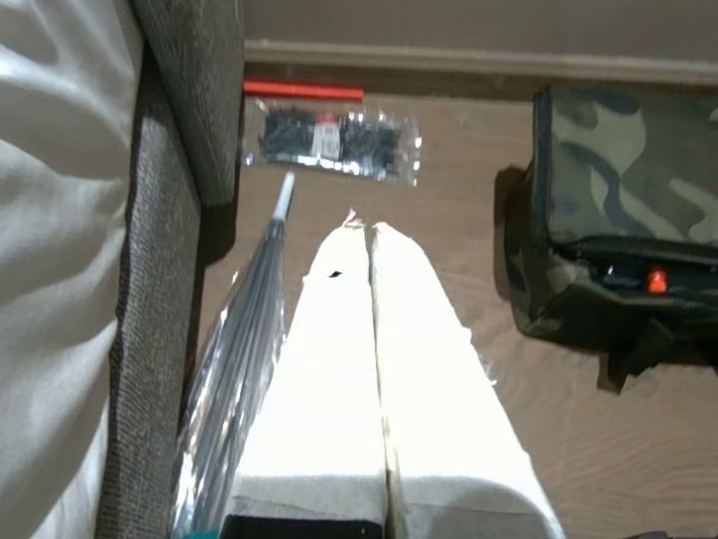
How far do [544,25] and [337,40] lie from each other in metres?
0.246

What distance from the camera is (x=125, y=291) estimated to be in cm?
41.0

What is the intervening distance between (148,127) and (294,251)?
1.118ft

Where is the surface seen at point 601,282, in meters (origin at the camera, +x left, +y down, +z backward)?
(-0.232, 0.013, -0.640)

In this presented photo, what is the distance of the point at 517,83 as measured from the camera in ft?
2.828

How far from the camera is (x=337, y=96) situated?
857 mm

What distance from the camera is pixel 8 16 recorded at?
23.9cm

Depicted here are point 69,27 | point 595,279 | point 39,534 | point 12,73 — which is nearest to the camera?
point 12,73

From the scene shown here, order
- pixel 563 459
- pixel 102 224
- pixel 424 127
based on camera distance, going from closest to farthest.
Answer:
pixel 102 224
pixel 563 459
pixel 424 127

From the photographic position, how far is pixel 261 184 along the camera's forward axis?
812mm

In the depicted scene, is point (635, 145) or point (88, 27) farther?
point (635, 145)

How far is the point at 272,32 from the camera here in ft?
2.569

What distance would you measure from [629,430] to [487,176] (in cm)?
34.4

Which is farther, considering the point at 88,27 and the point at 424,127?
the point at 424,127

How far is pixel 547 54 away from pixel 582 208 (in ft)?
0.915

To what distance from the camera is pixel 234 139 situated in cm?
64.7

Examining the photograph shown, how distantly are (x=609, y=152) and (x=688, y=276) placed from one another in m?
0.141

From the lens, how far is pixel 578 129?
66.6cm

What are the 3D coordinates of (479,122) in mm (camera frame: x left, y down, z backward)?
(-157, -195, -873)

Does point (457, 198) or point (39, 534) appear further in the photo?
point (457, 198)

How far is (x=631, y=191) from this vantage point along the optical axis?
64.4 cm

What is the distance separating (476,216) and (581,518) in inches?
14.22

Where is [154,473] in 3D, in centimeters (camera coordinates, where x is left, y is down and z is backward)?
(15.8, 15.7, -47.8)
